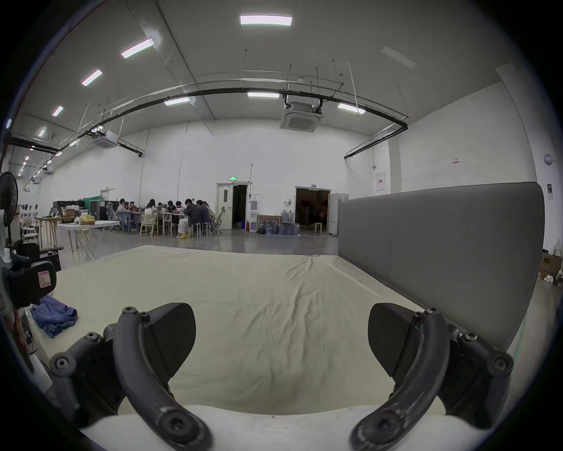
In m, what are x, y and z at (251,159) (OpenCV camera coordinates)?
(-1.316, -2.936, 6.980)

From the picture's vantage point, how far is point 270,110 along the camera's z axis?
610.2 centimetres

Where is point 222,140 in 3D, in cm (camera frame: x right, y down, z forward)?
(-272.6, -390.2, 674.2)

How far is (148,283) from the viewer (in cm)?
62.9

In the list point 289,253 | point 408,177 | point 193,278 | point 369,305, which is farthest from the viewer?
point 408,177

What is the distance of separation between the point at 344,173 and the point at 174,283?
818.7 cm

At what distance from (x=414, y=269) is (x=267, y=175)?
23.238 ft

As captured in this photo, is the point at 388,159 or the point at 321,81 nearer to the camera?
the point at 321,81

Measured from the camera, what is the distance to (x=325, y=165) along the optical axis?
24.127ft

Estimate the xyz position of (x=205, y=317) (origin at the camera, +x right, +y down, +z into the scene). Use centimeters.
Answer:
(-26.2, 31.9, 48.5)

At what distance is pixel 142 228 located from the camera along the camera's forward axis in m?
4.601

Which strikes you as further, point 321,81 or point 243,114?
point 243,114

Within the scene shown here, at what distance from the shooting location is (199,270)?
0.918 m

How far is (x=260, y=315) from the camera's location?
54.4 cm

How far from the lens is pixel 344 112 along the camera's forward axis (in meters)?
5.732

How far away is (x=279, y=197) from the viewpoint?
7.239m

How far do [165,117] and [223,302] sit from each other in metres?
9.096

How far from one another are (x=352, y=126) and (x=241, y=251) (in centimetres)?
764.1

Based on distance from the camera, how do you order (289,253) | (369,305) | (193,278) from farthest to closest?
(289,253), (193,278), (369,305)

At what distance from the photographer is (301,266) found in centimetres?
113.5

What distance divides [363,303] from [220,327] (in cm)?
57.3

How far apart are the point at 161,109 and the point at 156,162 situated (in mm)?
2695
